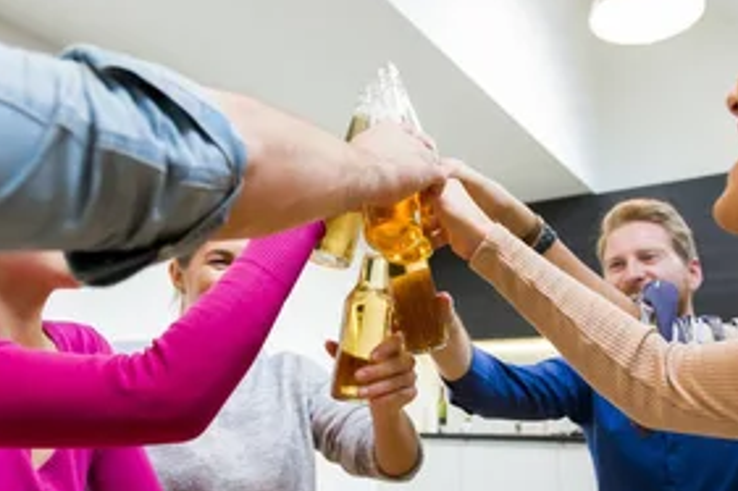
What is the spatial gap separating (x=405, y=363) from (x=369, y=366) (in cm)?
6

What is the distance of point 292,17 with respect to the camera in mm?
2089

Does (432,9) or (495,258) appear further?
(432,9)

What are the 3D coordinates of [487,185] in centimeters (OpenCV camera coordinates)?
(18, -9, 111)

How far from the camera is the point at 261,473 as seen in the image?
4.81ft

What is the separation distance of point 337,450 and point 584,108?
9.69 feet

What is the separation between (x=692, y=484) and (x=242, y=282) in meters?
1.21

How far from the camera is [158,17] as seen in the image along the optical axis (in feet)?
6.75

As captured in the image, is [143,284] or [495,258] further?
[143,284]

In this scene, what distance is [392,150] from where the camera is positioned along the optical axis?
2.21 ft

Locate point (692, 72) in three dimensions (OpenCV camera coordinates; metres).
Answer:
(1.79, -0.96, 4.11)

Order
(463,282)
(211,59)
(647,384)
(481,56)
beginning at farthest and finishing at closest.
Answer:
1. (463,282)
2. (481,56)
3. (211,59)
4. (647,384)

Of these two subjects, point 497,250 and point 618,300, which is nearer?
point 497,250

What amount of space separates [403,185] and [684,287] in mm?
1460

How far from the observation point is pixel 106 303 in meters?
2.23

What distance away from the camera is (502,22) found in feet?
9.82

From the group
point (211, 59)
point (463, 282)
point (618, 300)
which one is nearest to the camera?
point (618, 300)

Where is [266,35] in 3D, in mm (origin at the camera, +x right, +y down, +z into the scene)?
(-286, -593, 2157)

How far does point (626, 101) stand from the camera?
4.28 m

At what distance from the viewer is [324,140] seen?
511 mm

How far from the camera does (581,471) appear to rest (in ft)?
11.7

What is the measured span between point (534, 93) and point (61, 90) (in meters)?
3.10

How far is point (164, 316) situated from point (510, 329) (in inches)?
80.6
